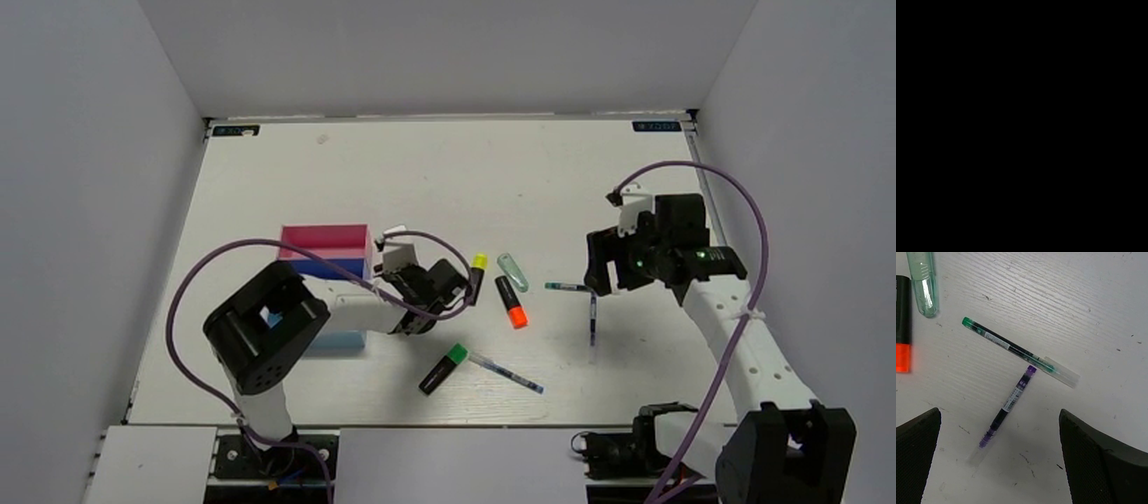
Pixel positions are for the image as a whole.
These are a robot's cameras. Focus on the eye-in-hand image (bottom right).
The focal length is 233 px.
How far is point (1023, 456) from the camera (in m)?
0.28
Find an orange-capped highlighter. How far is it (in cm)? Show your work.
Pixel: (899, 322)
Edge pixels: (898, 275), (898, 372)
Apparent size = 372 - 275 = 97 px
Real size ≈ 10.6 cm
Distance = focal length · real size / apparent size = 233 · 10.6 / 97 = 25.5 cm
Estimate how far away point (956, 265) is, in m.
0.25
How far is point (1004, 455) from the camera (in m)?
0.28
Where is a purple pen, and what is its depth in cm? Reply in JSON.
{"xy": [1009, 405], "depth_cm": 26.2}
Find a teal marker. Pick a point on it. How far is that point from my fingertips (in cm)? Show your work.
Where the fingertips would meet: pixel (999, 413), depth ≈ 14.9 cm
Teal marker: pixel (921, 277), depth ≈ 24.6 cm
Forward = object depth - fingertip depth = 24.6 - 14.9 = 9.7 cm
Right of the fingertips ≈ -8.7 cm
Down from the fingertips ≈ -13.4 cm
Distance = √(forward² + right² + down²) = √(9.7² + (-8.7)² + (-13.4)²) = 18.7 cm
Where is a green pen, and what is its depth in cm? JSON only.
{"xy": [1017, 351], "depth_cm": 25.2}
